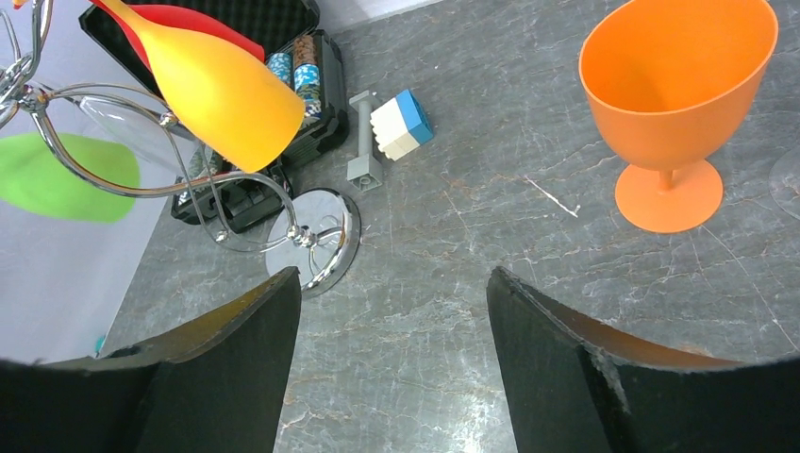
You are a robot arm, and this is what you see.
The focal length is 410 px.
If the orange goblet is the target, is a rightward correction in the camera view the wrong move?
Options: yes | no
no
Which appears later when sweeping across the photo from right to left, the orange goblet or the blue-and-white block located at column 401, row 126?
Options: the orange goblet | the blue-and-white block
the blue-and-white block
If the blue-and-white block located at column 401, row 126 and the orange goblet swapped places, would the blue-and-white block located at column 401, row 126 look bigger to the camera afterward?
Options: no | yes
yes
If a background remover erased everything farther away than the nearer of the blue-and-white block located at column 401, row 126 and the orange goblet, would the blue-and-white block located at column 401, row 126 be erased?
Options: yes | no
yes
